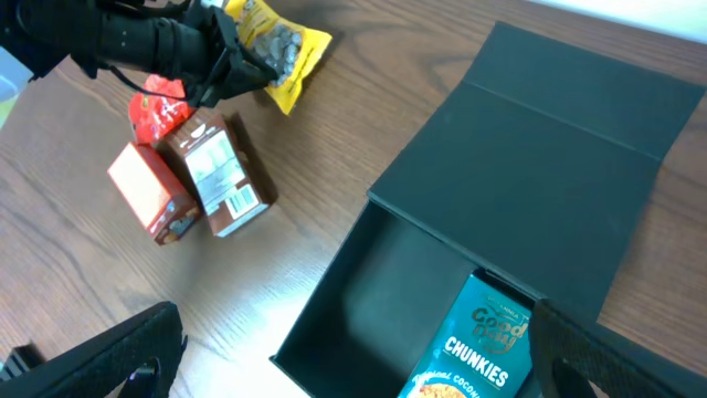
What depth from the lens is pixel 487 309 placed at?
311 millimetres

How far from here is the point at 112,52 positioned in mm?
319

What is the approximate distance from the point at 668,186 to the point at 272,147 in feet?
1.379

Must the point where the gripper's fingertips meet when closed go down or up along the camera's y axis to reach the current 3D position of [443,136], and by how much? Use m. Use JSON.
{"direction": "up", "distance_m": 0.095}

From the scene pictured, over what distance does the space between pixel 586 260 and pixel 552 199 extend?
0.057 metres

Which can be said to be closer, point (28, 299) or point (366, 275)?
point (366, 275)

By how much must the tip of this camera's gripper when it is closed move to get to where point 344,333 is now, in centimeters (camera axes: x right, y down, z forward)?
(-0.6, 11.4, 29.7)

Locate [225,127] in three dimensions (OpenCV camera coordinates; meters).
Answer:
(-0.163, -0.091, 0.469)

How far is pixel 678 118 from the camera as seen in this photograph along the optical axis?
0.324 metres

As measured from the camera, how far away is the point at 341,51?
1.505 ft

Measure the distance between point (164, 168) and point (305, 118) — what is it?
0.210 metres

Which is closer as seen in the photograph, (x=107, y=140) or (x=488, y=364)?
(x=488, y=364)

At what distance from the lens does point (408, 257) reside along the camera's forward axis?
38.4 cm

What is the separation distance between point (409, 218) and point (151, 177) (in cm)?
35.9

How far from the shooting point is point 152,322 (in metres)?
0.084

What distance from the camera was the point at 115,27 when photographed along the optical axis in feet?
1.021

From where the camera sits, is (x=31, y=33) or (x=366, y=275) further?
(x=366, y=275)

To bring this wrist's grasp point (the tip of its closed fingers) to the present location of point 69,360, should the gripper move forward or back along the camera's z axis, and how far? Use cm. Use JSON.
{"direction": "back", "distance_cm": 3.0}

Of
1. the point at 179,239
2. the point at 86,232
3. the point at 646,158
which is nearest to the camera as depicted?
the point at 646,158

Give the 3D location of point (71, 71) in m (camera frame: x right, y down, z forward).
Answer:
(-0.509, -0.230, 0.648)

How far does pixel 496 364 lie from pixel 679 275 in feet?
0.579

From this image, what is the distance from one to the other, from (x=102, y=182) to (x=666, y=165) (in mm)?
728

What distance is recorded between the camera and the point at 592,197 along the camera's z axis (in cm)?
30.7

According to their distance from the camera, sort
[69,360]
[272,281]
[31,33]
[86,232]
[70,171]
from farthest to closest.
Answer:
1. [70,171]
2. [86,232]
3. [272,281]
4. [31,33]
5. [69,360]

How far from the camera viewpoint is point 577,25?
36.8 centimetres

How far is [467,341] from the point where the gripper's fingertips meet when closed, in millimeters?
255

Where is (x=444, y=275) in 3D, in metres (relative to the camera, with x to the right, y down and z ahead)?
(0.097, 0.081, 0.369)
